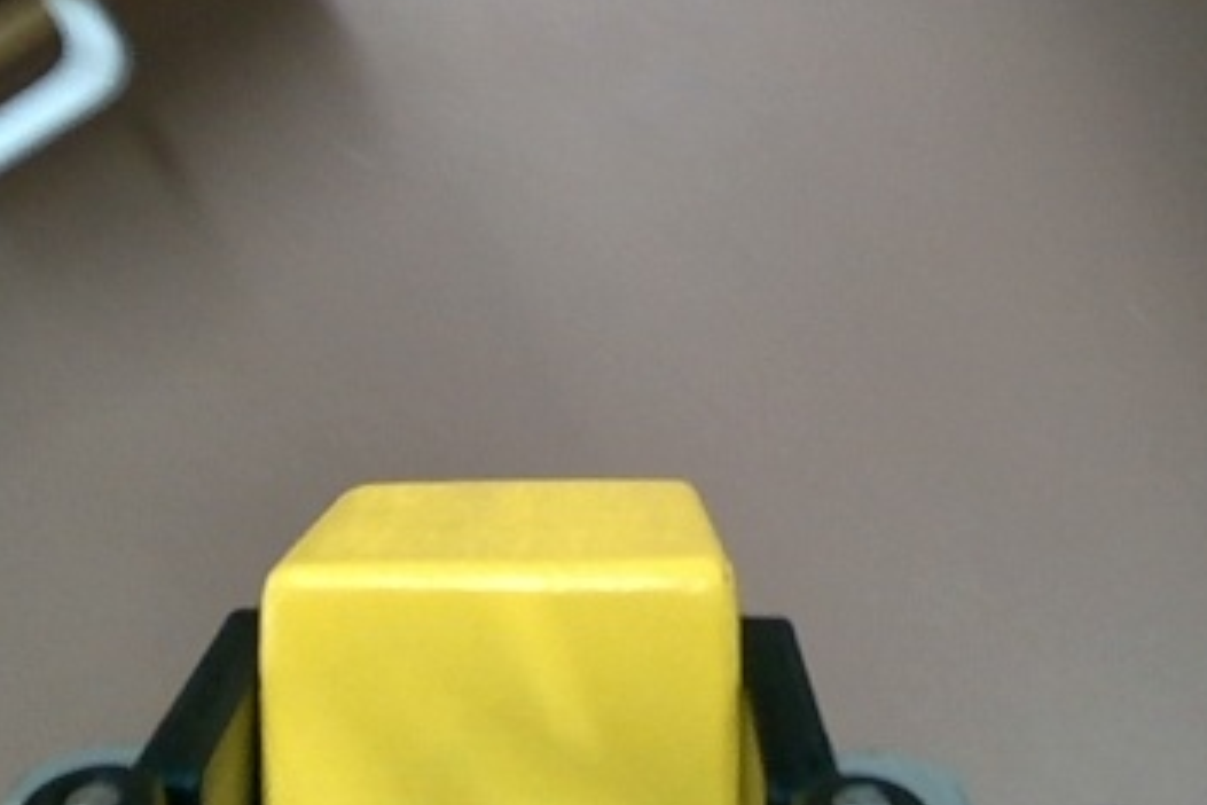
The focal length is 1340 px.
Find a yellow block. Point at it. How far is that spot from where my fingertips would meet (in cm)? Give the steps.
Where the fingertips would meet: pixel (519, 689), depth ≈ 16.4 cm
Yellow block: pixel (503, 679), depth ≈ 13.3 cm
Forward = object depth - fingertip depth = 13.3 - 16.4 = -3.1 cm
Right of the fingertips ≈ 0.0 cm
Down from the fingertips ≈ -1.2 cm
Total distance = sqrt(forward^2 + right^2 + down^2) = sqrt((-3.1)^2 + 0.0^2 + (-1.2)^2) = 3.3 cm
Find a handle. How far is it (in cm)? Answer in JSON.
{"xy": [91, 70], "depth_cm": 41.5}
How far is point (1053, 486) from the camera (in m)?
0.56
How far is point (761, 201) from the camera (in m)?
0.57
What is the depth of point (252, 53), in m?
0.57
